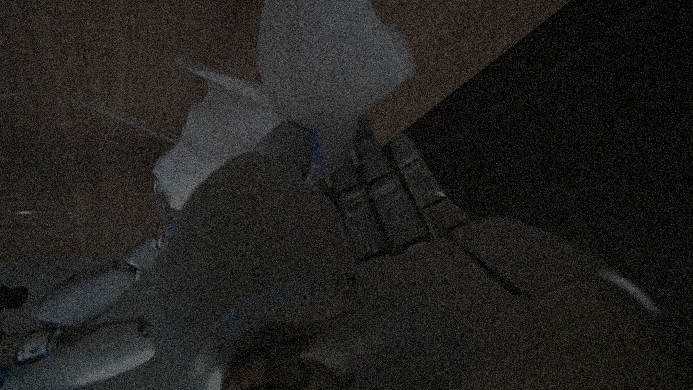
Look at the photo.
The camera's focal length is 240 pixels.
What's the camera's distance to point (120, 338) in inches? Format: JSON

{"answer_in": 8.3}

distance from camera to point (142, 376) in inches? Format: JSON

{"answer_in": 28.6}

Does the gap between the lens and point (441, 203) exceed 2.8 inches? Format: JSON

{"answer": true}

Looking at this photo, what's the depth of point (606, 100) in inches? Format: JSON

{"answer_in": 12.5}

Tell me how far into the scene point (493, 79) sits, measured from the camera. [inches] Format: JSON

{"answer_in": 16.3}

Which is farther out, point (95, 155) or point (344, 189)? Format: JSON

{"answer": "point (95, 155)"}

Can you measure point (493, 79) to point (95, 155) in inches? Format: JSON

{"answer_in": 25.5}

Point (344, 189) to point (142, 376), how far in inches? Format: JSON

{"answer_in": 38.6}

